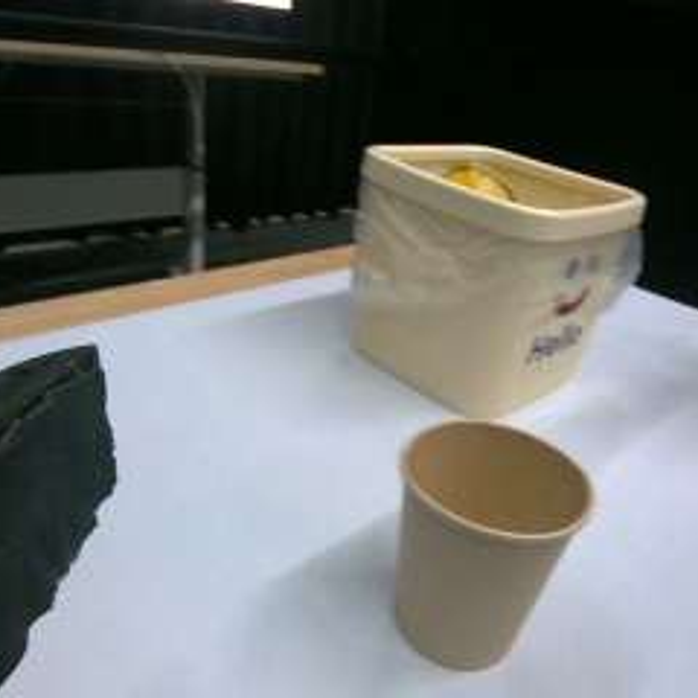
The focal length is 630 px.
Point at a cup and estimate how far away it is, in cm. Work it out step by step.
Location: (495, 487)
Opposite edges: (405, 638), (524, 435)
Span in the image = √((524 - 405)² + (638 - 435)²) = 235 px
Physical span ≈ 9.8 cm
Distance from the camera = focal length × physical span / span in the image = 630 × 9.8 / 235 = 26.3 cm
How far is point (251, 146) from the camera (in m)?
2.79
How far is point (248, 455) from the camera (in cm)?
36.4
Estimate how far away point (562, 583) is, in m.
0.31
